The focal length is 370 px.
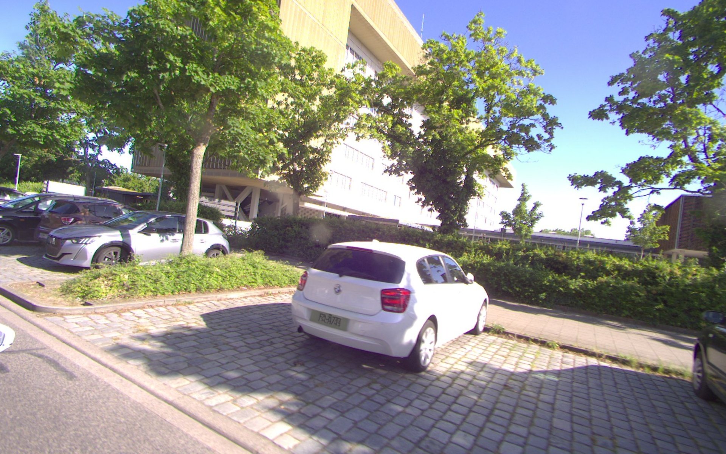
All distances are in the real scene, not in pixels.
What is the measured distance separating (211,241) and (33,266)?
363 cm

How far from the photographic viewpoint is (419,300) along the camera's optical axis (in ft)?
13.9

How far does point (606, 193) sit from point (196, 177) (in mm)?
12789

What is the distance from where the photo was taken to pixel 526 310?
934 centimetres

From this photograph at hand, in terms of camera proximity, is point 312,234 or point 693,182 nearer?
point 693,182

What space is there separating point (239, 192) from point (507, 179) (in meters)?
37.3

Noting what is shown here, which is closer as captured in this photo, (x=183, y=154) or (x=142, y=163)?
(x=183, y=154)

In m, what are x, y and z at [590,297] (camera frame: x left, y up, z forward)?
(-5.92, -1.52, 9.79)

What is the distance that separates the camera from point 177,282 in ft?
21.7

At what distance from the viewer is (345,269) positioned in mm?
4378

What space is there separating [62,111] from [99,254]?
817cm

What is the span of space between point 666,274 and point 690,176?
2.49 m

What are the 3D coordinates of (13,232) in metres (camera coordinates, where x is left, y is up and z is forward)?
(9.74, 0.13, 10.35)

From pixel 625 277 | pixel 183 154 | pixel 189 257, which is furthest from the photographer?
pixel 183 154

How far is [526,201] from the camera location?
28085 millimetres

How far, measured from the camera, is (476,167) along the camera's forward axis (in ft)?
42.6

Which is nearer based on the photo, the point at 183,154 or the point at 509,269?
the point at 509,269

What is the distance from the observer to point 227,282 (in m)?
7.50

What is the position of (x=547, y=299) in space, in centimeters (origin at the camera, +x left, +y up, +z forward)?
(-502, -165, 1023)

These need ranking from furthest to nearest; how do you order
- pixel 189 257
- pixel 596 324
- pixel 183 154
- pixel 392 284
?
pixel 183 154, pixel 596 324, pixel 189 257, pixel 392 284

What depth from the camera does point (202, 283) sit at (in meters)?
6.92

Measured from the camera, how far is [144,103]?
772 cm

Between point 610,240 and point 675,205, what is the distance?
66.7ft
